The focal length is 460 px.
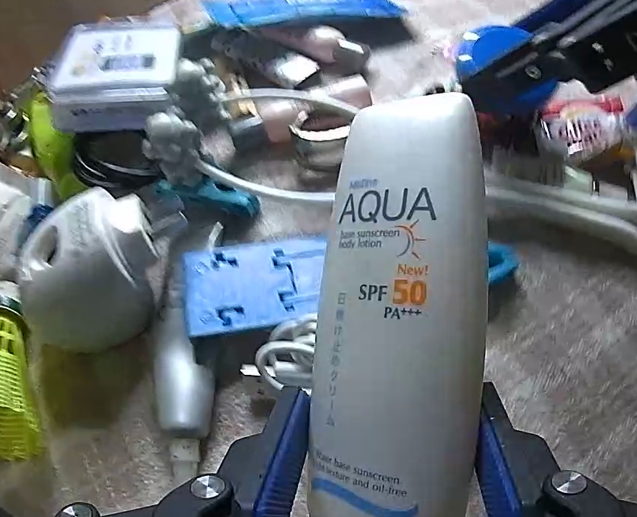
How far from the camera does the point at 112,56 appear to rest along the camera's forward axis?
0.677ft

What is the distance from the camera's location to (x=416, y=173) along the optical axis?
0.332 feet

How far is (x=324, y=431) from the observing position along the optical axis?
101mm

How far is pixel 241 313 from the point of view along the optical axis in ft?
0.552

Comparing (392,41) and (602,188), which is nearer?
(602,188)

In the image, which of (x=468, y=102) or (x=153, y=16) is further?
(x=153, y=16)

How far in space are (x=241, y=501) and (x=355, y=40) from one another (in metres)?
0.262

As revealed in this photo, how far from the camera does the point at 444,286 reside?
0.309 feet

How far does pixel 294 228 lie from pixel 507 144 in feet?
0.366

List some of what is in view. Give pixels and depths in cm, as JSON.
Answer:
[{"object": "white AQUA sunscreen tube", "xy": [404, 323], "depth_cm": 9.5}]

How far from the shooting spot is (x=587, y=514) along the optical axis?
59 millimetres

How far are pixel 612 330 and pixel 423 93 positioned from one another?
0.157m

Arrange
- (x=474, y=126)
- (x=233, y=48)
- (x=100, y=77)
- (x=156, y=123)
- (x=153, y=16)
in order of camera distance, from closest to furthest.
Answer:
(x=474, y=126) < (x=156, y=123) < (x=100, y=77) < (x=233, y=48) < (x=153, y=16)

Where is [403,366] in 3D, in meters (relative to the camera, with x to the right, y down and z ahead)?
(0.017, 0.022, 0.093)

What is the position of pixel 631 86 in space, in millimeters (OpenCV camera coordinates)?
(196, -115, 232)

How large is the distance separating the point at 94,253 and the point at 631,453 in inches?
8.51

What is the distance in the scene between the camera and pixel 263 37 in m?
0.255

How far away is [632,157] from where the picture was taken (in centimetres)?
18.8
